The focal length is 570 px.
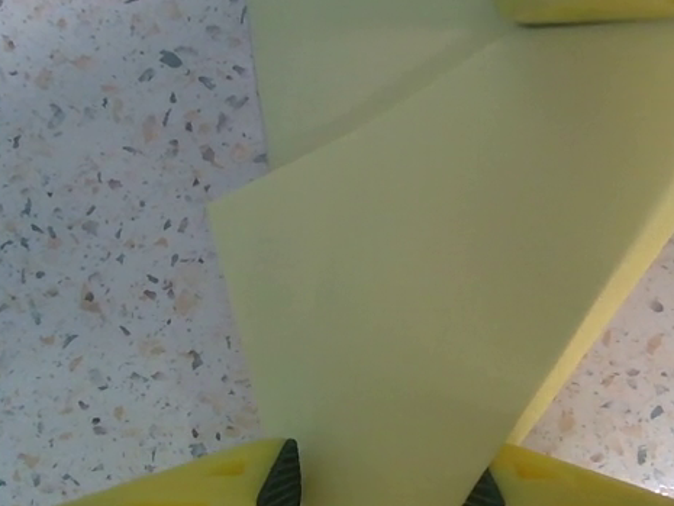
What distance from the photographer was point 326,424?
0.323 feet

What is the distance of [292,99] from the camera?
11.3 cm

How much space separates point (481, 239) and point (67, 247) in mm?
84

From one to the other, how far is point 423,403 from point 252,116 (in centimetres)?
6.5

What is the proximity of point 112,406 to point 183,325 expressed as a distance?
2.2 cm

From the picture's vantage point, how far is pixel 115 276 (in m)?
0.117

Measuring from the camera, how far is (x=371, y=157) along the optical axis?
0.321 ft

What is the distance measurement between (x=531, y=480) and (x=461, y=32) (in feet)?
0.261

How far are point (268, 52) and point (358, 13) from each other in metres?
0.019

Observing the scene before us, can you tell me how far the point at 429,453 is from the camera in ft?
0.295

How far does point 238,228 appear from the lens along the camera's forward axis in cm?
11.1

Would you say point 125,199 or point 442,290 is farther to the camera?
point 125,199

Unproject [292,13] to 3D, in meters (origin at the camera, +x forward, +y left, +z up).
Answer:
(0.114, 0.009, 0.048)

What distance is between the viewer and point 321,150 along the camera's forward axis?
4.12 inches

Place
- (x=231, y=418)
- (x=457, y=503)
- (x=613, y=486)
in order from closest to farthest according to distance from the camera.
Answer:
(x=613, y=486) < (x=457, y=503) < (x=231, y=418)

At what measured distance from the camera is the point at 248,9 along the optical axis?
116mm

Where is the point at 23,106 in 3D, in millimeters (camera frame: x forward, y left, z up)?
(123, 66, 31)

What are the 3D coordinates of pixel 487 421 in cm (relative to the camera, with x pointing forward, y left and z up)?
(8.6, -2.4, -2.6)

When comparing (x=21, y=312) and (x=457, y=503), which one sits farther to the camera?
(x=21, y=312)

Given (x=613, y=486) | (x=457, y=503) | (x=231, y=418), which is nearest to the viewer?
(x=613, y=486)

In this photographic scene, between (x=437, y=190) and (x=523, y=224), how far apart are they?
0.015 metres

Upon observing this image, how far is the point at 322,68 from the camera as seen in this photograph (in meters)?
0.112

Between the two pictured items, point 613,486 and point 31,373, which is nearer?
point 613,486
